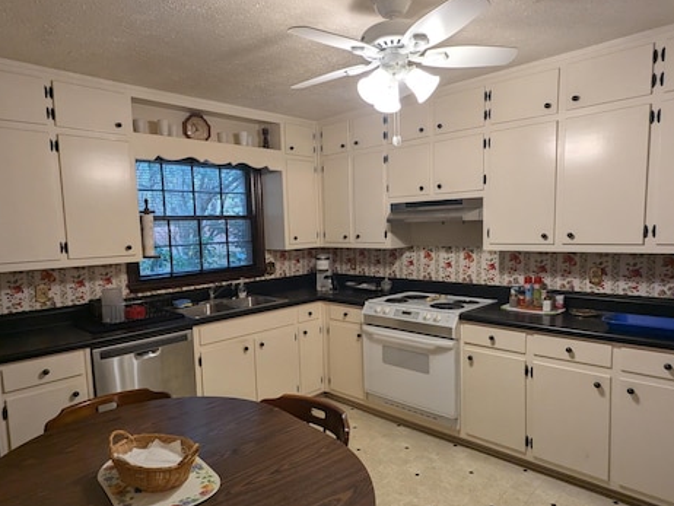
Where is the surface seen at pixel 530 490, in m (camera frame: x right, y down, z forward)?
(1.08, 1.33, 2.42)

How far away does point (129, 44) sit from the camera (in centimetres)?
217

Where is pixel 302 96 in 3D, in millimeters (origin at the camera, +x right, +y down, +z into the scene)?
(-253, -1116, 3179)

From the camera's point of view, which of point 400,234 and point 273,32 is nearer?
point 273,32

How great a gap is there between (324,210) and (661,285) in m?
2.51

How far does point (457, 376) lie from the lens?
2.85 metres

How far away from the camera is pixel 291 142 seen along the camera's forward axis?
377cm

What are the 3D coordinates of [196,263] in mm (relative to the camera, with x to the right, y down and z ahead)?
(-1150, 87, 3504)

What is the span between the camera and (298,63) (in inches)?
99.3

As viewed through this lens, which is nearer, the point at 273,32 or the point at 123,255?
the point at 273,32

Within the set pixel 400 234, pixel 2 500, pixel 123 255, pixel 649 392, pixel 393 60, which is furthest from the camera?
pixel 400 234

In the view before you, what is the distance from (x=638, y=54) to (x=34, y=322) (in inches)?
146

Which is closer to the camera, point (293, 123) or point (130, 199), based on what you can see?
point (130, 199)

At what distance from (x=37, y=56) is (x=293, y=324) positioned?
234 cm

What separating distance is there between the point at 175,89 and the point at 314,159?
1.38 m

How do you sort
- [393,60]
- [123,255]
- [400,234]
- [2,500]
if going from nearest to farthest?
[2,500], [393,60], [123,255], [400,234]

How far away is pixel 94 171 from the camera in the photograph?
8.56ft

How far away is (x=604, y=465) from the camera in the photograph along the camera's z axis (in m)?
2.33

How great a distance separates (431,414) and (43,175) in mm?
2829

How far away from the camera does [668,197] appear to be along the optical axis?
7.56ft

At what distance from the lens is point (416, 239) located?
12.2 feet

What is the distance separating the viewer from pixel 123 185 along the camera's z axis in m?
2.73

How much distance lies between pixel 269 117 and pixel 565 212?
7.58 ft
